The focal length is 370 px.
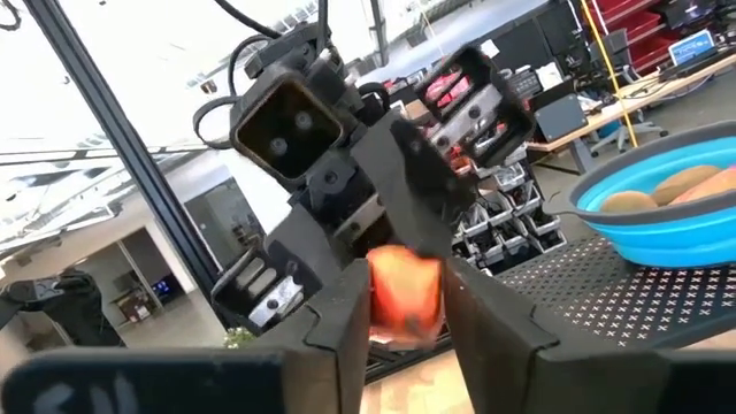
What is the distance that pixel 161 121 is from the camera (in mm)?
4302

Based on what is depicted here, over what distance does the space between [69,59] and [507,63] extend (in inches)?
192.74

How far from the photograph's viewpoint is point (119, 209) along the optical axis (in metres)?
4.56

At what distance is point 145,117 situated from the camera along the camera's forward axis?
4.17 metres

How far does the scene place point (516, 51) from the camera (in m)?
4.62

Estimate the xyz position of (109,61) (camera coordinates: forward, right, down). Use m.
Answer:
(3.395, -2.414, -1.359)

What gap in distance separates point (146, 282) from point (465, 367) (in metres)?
5.47

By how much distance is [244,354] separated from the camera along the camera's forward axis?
0.113 ft

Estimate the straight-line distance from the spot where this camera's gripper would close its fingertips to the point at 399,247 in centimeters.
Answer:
0.8

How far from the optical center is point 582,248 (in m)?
0.45

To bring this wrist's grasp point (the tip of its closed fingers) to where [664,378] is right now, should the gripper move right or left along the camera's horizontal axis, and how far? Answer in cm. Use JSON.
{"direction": "right", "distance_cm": 1.7}

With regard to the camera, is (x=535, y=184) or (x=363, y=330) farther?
(x=535, y=184)

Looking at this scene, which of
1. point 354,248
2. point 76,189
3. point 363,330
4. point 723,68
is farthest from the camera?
point 76,189

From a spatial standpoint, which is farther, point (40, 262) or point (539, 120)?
point (40, 262)

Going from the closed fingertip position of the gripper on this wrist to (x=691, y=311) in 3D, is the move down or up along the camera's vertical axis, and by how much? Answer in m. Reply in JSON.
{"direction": "down", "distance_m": 0.063}

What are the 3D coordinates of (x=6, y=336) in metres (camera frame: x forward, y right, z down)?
(4.073, -4.036, 1.428)

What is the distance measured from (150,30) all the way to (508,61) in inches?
156.74

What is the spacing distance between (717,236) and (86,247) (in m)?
5.76

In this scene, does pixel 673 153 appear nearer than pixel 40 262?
Yes

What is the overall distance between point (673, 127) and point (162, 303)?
5.88 m

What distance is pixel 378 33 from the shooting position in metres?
4.35

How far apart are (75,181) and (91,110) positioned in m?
4.89

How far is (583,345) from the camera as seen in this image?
0.188 ft

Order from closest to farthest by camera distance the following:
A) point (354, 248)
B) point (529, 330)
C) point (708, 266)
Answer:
point (529, 330) → point (354, 248) → point (708, 266)

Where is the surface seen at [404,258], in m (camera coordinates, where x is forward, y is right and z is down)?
(0.107, 0.010, 0.014)

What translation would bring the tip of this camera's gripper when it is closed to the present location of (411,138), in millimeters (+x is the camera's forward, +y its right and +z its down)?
(54, 8, -49)

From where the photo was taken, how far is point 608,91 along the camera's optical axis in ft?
7.73
